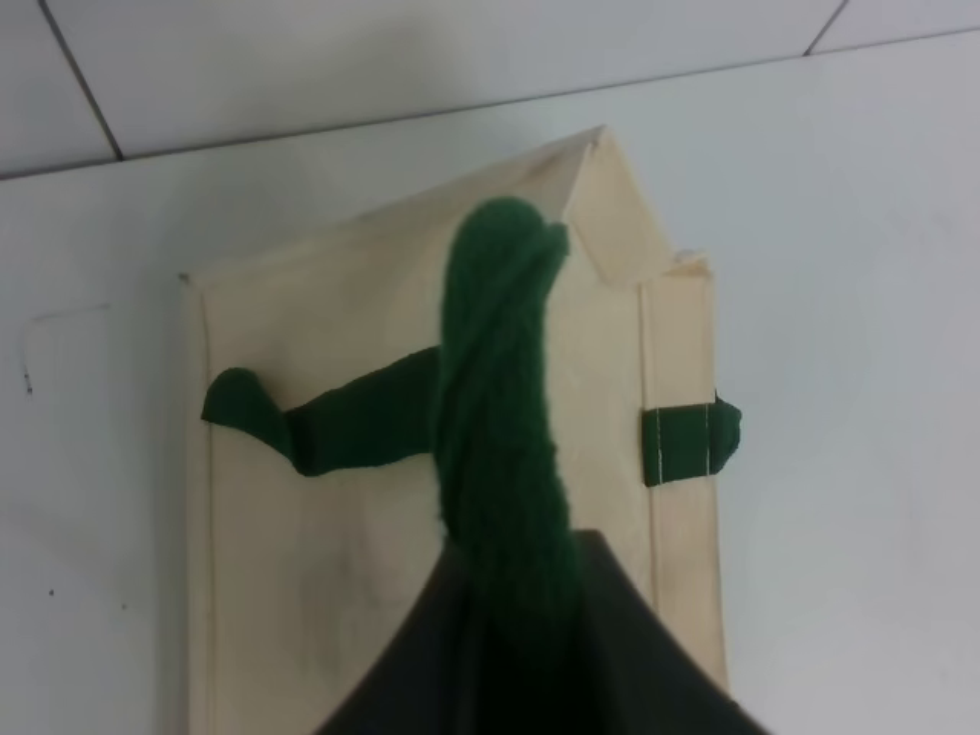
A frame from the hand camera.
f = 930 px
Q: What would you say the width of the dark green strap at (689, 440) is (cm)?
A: 3.7 centimetres, roughly.
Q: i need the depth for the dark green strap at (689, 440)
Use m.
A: I'd say 0.496 metres.
